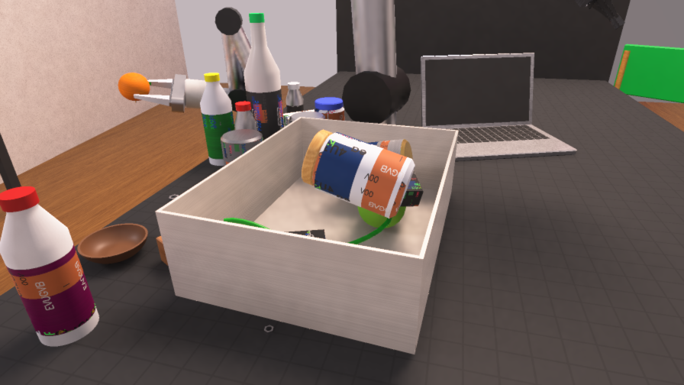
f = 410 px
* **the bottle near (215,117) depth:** 0.852 meters.
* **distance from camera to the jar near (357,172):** 0.477 meters.
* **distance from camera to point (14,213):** 0.390 meters.
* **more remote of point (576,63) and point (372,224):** Point (576,63).
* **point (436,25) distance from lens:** 1.737 meters.
